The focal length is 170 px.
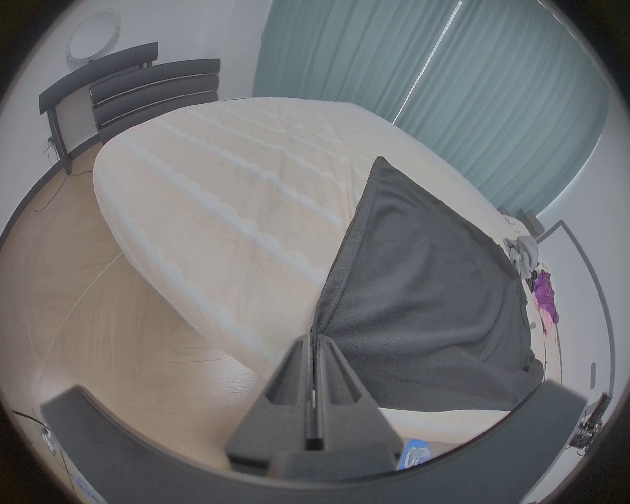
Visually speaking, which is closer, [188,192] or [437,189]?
[188,192]

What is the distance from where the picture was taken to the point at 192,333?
0.412 meters

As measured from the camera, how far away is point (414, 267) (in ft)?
0.594

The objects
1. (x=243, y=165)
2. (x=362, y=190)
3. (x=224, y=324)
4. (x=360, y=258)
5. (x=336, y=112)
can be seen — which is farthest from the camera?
(x=336, y=112)

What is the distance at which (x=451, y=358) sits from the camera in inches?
5.13

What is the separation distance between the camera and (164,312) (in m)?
0.408

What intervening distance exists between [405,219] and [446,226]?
124 millimetres

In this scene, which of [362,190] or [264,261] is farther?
[362,190]

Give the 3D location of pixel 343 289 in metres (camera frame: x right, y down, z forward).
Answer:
(0.025, 0.031, 0.141)

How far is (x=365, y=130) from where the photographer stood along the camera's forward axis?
52.3 cm

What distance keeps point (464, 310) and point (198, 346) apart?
61.5 centimetres

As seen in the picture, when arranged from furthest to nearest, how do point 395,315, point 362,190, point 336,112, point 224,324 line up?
point 336,112
point 362,190
point 395,315
point 224,324

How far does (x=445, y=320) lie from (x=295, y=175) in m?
0.260

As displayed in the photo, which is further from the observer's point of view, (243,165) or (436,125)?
(436,125)

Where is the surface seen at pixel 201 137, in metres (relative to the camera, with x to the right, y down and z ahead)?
(-0.187, -0.191, 0.217)

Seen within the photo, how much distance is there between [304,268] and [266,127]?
1.048 feet

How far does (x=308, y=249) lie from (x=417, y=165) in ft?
1.846

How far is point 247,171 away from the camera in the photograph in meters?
0.198

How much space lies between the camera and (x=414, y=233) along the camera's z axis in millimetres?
227

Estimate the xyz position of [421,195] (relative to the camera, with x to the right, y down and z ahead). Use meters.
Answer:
(0.228, -0.122, 0.318)

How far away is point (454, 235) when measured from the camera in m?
0.284

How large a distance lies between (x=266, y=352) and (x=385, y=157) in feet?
1.621

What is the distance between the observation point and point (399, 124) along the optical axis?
1166 mm
